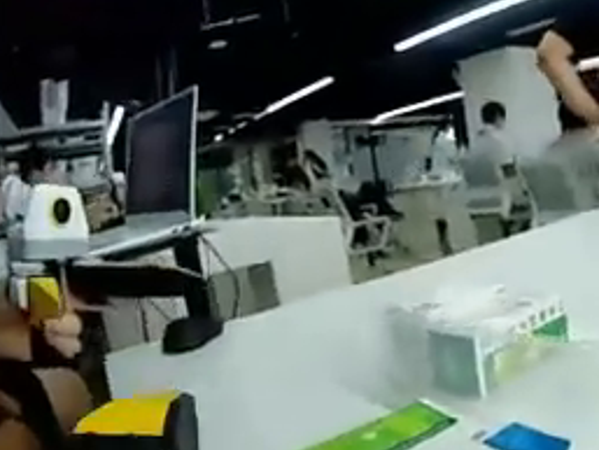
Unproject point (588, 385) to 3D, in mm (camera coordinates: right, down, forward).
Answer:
(206, 128, 309)

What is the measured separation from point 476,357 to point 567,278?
29.7cm

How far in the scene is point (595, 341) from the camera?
370 millimetres

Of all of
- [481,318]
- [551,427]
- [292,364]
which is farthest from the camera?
[292,364]

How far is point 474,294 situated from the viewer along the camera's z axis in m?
0.403

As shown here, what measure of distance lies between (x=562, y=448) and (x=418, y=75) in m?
4.911

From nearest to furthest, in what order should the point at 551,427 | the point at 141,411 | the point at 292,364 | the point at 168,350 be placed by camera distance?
the point at 141,411, the point at 551,427, the point at 292,364, the point at 168,350

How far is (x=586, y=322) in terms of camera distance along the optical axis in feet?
1.360

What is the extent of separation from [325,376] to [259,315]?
231mm

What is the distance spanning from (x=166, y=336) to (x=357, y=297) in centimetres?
26.6

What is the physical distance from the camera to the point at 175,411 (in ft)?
0.367

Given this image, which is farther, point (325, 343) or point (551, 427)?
point (325, 343)

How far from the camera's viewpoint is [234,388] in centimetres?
45.3

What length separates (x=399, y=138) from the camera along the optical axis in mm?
4816

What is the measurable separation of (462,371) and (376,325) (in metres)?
0.200

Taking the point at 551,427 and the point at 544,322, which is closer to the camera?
the point at 551,427

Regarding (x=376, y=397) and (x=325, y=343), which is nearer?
(x=376, y=397)

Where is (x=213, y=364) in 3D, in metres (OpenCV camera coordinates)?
(-0.101, 0.149, 0.520)

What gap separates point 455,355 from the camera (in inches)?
13.86

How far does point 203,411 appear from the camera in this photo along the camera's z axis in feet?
1.367

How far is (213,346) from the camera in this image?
0.574 meters

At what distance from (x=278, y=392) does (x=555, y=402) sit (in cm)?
23.6

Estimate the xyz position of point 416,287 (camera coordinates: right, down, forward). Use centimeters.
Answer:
(15.6, 8.6, 65.3)
